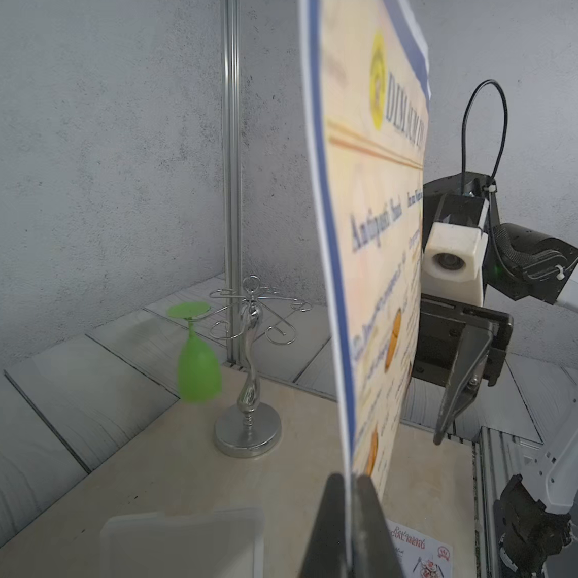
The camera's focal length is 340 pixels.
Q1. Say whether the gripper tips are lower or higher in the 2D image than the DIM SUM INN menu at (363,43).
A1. lower

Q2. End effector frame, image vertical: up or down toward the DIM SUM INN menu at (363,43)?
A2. up

